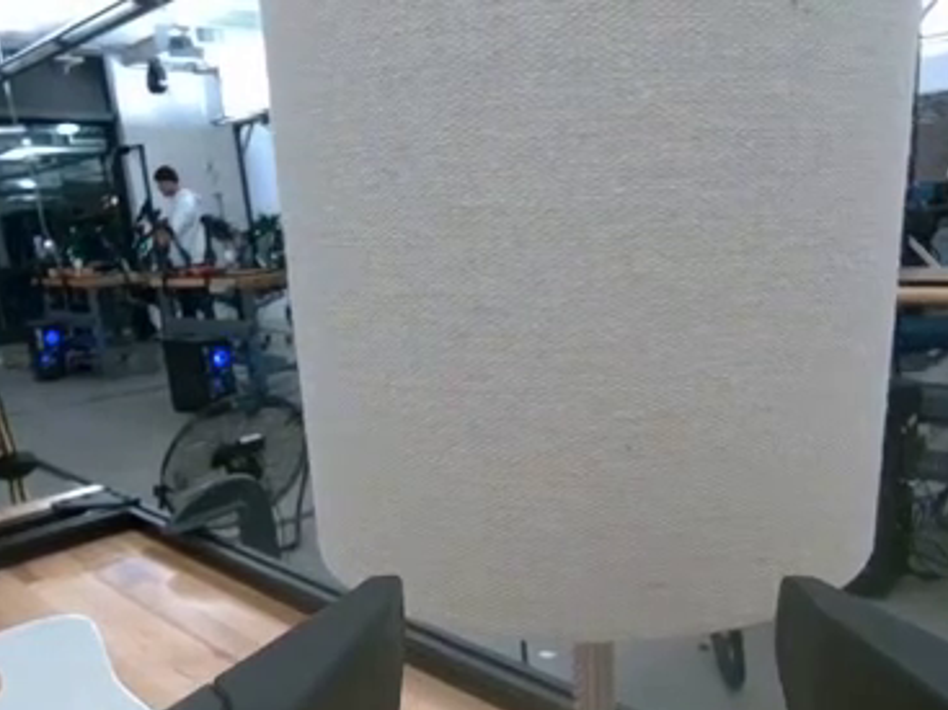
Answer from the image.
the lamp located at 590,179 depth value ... 17.1 cm
